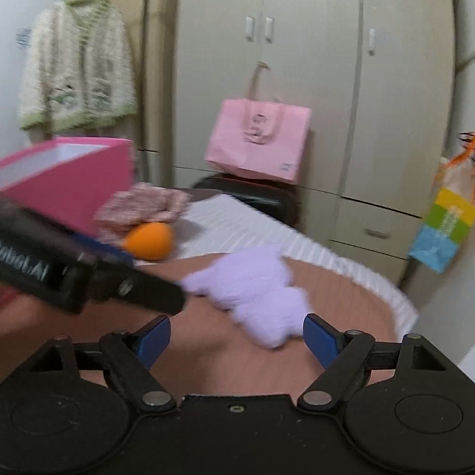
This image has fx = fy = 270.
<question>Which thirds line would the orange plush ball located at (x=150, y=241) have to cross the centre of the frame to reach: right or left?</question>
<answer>right</answer>
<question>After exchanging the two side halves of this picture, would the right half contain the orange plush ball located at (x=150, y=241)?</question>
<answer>yes</answer>
